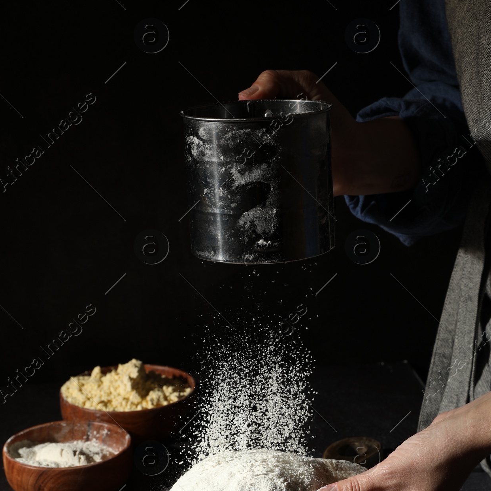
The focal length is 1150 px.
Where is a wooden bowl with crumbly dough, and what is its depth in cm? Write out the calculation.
Pixel: (144, 417)
Endpoints: (61, 416), (192, 406)
Size in pixels = √((192 - 61)² + (416 - 406)²) = 131 px
True size ≈ 11.8 cm
Depth = focal length · true size / size in pixels = 1150 · 11.8 / 131 = 103.6 cm
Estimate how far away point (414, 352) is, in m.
1.382
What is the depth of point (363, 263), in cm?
132.4
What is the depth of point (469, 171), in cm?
101.9
